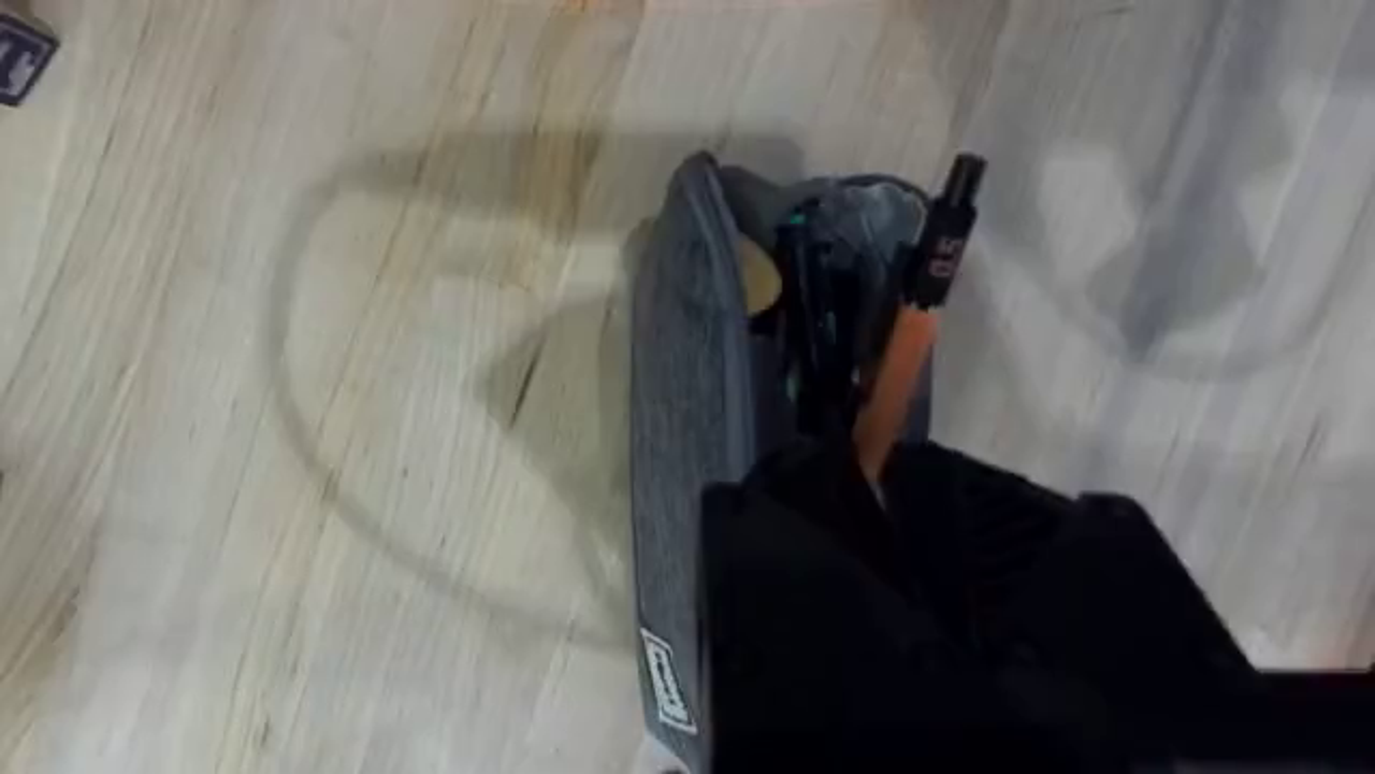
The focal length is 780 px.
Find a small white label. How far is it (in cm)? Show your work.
Pixel: (675, 717)
Opposite edges: (649, 633), (679, 730)
Size in pixels = √((679 - 649)² + (730 - 633)²) = 102 px
True size ≈ 3.7 cm
Depth = focal length × true size / size in pixels = 780 × 3.7 / 102 = 28.3 cm
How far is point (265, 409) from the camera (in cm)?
30.3
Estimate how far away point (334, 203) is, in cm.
29.7
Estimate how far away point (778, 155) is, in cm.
31.2
